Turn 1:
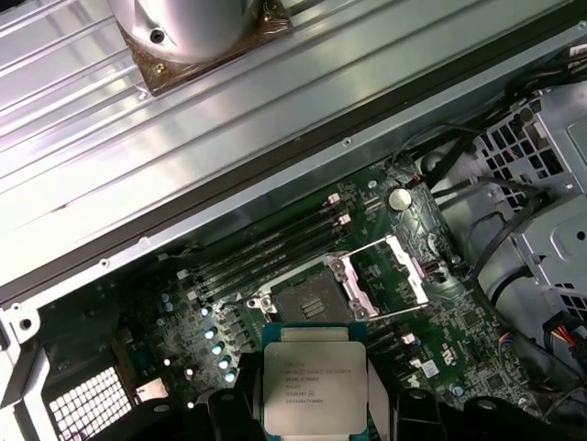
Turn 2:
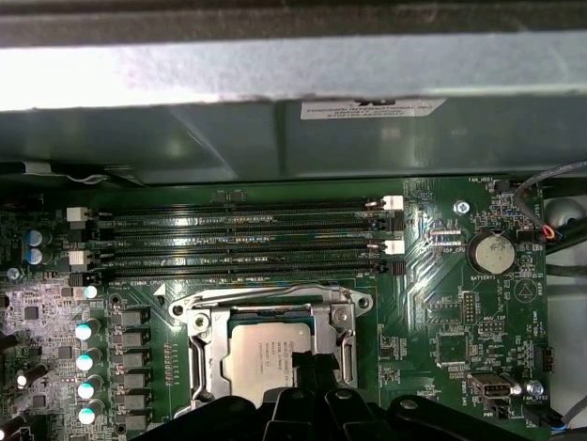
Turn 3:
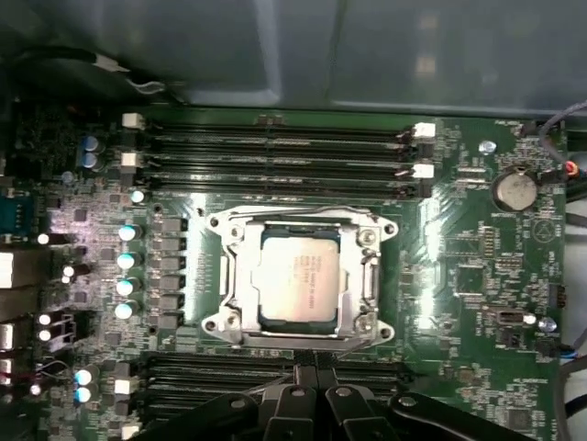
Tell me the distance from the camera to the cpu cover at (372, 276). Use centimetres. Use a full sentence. Judging by eye, the cpu cover at (372, 276) is 19.0 cm from the camera.
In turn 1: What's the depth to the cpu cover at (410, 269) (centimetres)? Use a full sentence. The cpu cover at (410, 269) sits 27.8 cm from the camera.
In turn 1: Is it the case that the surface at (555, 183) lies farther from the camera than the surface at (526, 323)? No
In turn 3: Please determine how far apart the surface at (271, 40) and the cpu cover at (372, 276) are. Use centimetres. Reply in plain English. Straight-line distance, the surface at (271, 40) to the cpu cover at (372, 276): 12.1 cm.
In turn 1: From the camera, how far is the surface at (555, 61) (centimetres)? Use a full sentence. The surface at (555, 61) appears at a camera distance of 25.3 cm.
